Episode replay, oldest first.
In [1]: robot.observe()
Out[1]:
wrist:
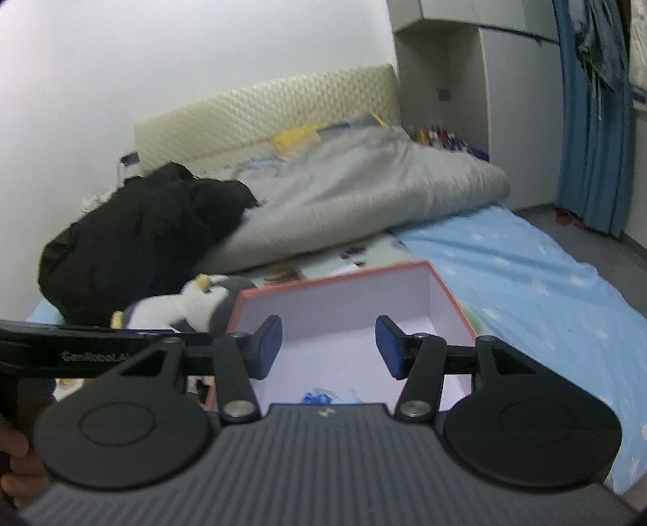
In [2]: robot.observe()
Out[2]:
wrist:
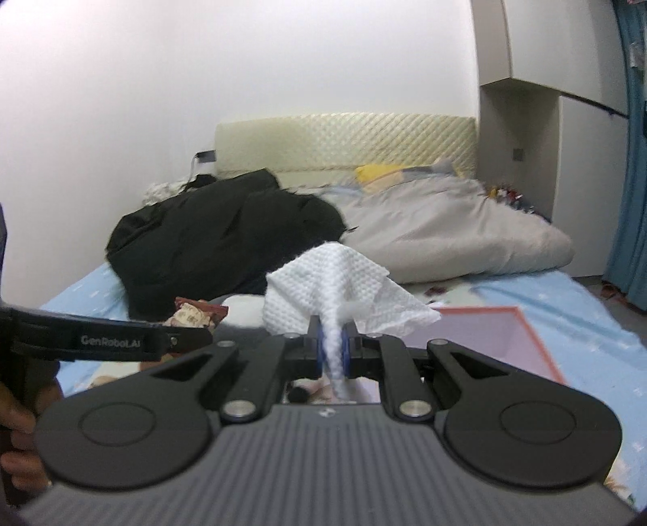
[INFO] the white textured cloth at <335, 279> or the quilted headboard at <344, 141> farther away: The quilted headboard
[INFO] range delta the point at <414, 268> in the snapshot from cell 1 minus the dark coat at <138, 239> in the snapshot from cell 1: -0.165 m
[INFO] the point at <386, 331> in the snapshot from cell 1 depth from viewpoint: 0.120 m
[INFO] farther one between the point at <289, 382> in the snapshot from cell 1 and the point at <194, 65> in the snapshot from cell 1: The point at <194, 65> in the snapshot from cell 1
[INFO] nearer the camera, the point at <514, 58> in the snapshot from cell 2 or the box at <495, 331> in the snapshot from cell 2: The box at <495, 331> in the snapshot from cell 2
